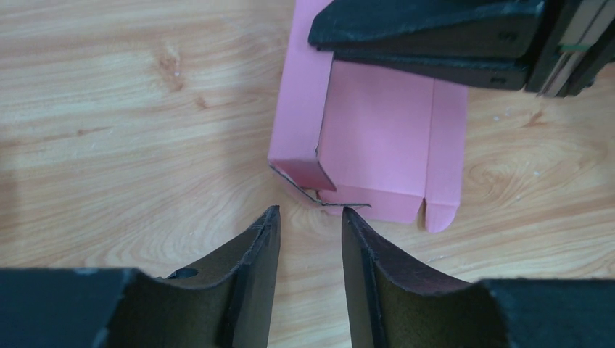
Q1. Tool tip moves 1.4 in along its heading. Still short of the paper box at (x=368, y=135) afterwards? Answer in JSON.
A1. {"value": true}

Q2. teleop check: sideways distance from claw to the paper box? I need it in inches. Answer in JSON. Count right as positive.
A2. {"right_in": 1.6}

